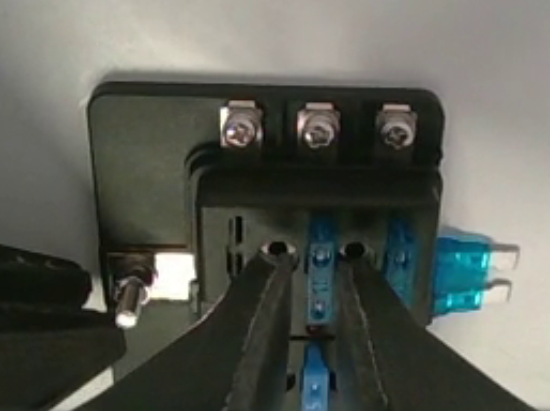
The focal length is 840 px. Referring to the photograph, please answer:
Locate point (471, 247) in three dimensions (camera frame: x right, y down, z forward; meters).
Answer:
(0.042, 0.009, 0.176)

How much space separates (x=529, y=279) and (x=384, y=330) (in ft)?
0.302

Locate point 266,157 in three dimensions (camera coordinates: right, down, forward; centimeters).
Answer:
(-0.1, -0.9, 16.1)

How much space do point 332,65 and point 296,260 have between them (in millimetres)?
38

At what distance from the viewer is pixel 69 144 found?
170 mm

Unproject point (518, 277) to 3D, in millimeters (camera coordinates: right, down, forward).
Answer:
(54, 16, 185)

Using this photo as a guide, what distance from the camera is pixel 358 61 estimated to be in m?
0.160

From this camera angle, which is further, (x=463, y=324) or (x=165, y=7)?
(x=463, y=324)

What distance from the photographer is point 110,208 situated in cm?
16.9

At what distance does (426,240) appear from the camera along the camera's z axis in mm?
159

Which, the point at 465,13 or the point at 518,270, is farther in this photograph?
the point at 518,270

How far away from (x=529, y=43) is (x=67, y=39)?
3.45 inches

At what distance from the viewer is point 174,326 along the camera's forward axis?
0.592 feet

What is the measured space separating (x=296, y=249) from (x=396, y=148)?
2.7 cm

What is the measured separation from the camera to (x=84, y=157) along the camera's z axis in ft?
0.561

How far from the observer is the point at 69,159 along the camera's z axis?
17.1cm

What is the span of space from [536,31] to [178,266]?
0.085 meters

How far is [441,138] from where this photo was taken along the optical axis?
16.2 centimetres

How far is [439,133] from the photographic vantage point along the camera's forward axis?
0.162 metres

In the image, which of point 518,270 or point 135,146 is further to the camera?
point 518,270

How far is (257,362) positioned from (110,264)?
8.2 centimetres
